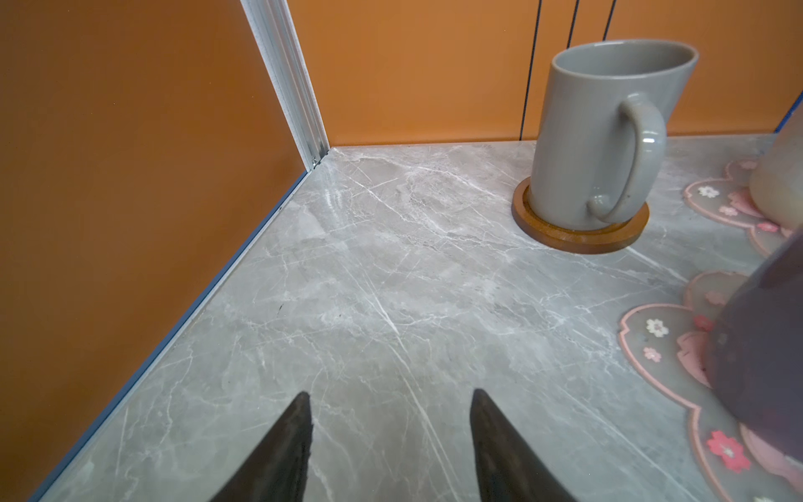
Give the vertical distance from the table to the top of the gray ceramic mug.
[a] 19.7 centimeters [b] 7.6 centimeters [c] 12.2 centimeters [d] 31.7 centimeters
c
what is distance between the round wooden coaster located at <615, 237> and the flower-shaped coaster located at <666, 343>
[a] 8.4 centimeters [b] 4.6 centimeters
a
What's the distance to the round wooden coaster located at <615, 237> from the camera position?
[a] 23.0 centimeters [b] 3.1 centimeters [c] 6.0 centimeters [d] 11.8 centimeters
a
